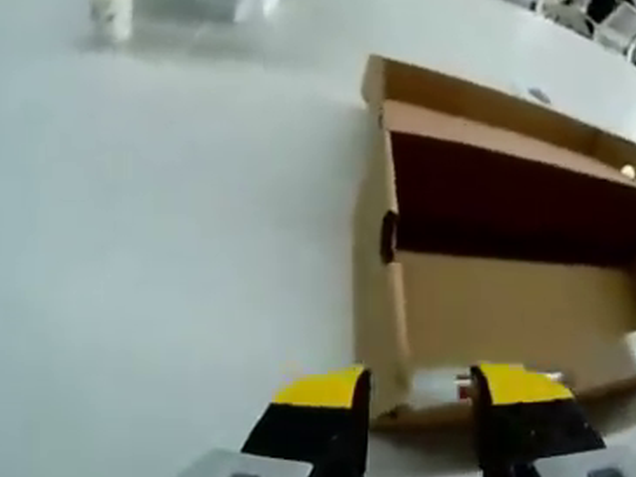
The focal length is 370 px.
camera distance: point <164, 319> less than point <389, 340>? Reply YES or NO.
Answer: NO
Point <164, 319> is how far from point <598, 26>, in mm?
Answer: 3389 mm
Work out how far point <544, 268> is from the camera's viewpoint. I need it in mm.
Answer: 268 mm
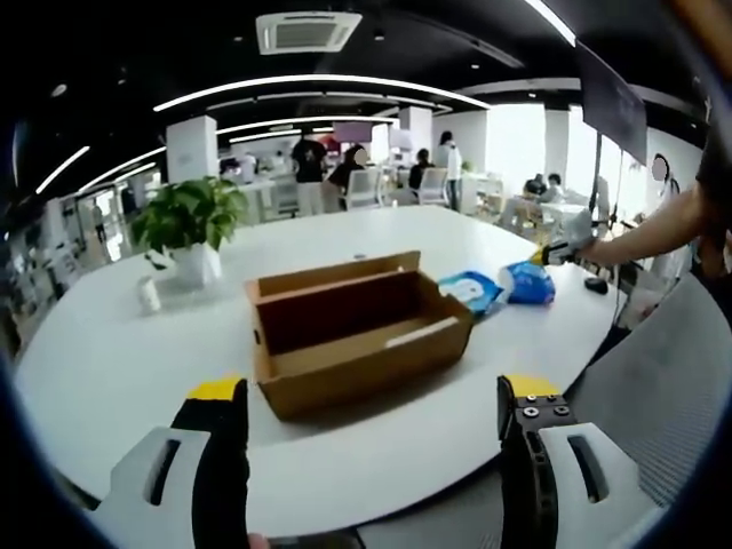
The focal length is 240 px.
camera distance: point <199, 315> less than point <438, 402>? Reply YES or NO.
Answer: NO
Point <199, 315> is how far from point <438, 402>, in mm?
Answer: 516 mm
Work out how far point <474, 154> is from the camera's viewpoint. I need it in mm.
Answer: 5336 mm
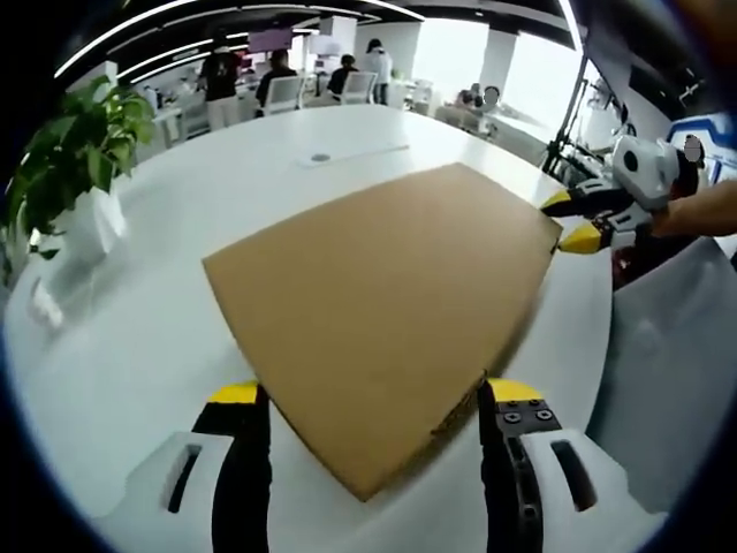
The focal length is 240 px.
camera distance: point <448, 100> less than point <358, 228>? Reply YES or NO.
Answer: NO
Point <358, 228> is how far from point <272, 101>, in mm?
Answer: 2645 mm
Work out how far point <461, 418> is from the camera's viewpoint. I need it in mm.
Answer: 166 mm
